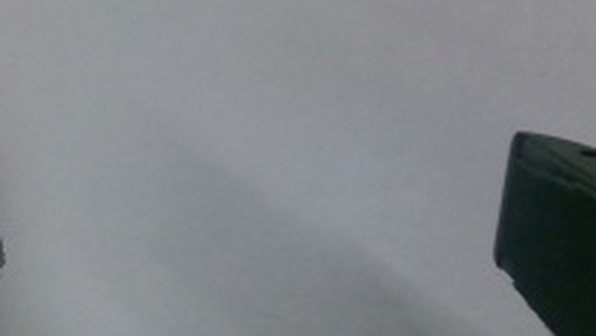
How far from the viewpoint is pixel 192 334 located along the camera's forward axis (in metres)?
0.137

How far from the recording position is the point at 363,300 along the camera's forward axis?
0.463 feet

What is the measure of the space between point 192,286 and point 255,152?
1.46 inches

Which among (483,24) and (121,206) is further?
(483,24)

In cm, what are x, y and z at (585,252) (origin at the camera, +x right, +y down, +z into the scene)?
(3.5, 1.0, 8.5)

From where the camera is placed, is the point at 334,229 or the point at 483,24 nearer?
the point at 334,229

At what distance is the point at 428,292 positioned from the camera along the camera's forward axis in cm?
14.2

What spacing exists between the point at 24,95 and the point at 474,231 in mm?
121

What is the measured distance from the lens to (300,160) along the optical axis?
156mm

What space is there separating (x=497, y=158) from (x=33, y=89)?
0.123m

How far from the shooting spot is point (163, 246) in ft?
0.476

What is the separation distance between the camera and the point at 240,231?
147 millimetres

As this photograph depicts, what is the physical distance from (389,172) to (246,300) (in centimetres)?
4.6

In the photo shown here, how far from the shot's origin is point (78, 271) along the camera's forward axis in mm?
142

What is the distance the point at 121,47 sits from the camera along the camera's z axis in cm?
17.1

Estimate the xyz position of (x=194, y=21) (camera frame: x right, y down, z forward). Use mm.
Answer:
(-30, -43, 176)

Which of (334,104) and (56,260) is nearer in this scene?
(56,260)

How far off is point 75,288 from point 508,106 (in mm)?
114

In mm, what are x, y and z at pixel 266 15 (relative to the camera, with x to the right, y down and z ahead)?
(-9, -44, 177)

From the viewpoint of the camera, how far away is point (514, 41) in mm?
173

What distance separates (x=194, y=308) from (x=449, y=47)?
95mm
